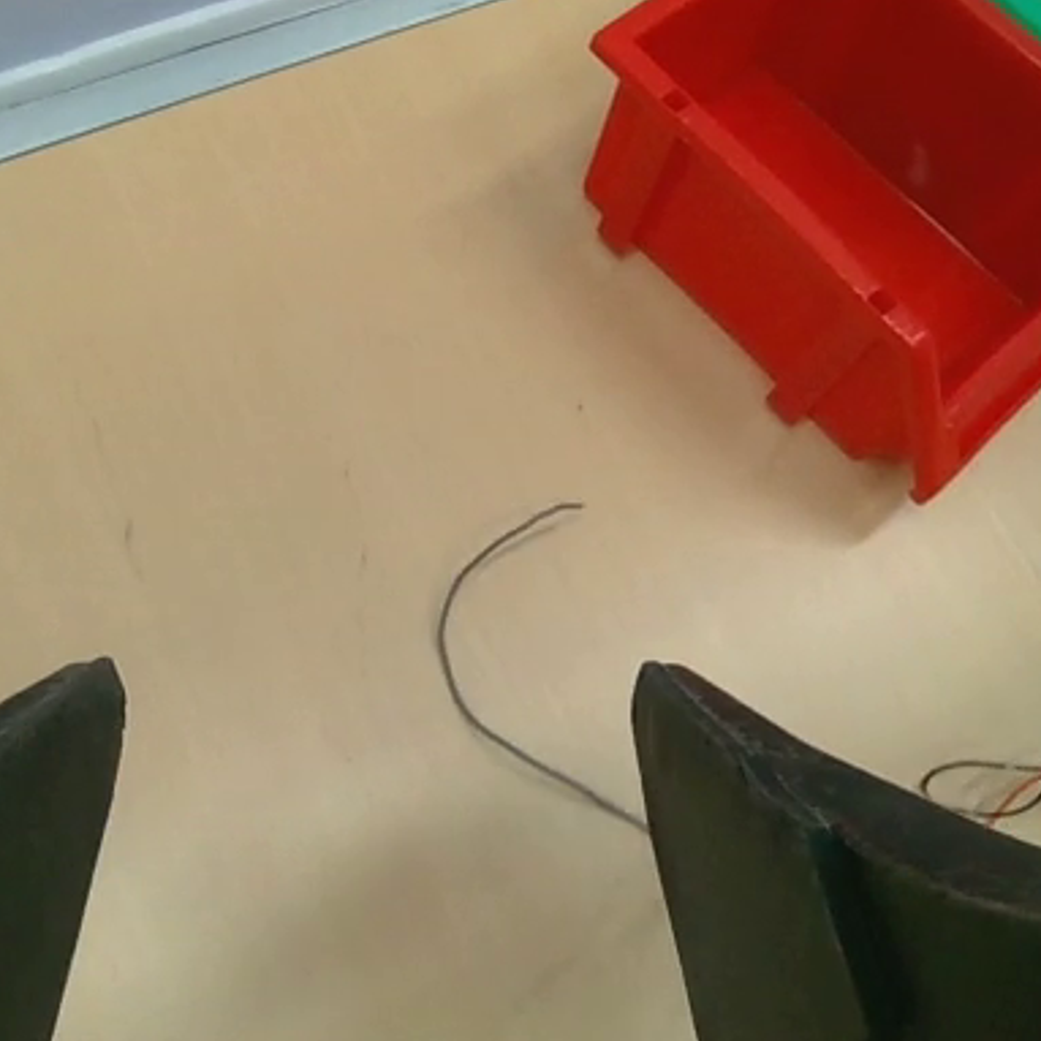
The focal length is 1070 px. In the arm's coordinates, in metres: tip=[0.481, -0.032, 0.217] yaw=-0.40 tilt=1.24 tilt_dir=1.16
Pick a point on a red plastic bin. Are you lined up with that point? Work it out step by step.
Red plastic bin: pixel (887, 186)
Going straight down, the gripper lands at: (375, 831)
Error right in the image ~ 0.198 m
Error up in the image ~ 0.245 m
Image right, in the arm's axes = (cos(yaw), sin(yaw)) = (cos(-0.40), sin(-0.40)) = (0.921, -0.389)
Image up, in the arm's axes = (-sin(yaw), cos(yaw)) = (0.389, 0.921)
Move = error right * image right + error up * image up = 0.198 * (0.921, -0.389) + 0.245 * (0.389, 0.921) = (0.278, 0.149) m
New position = tip + move = (0.481, -0.032) + (0.278, 0.149) = (0.759, 0.117) m
Length of the move = sqrt(0.278**2 + 0.149**2) = 0.315 m
Lined up (within 0.02 m)? 0.315 >= 0.02, so no
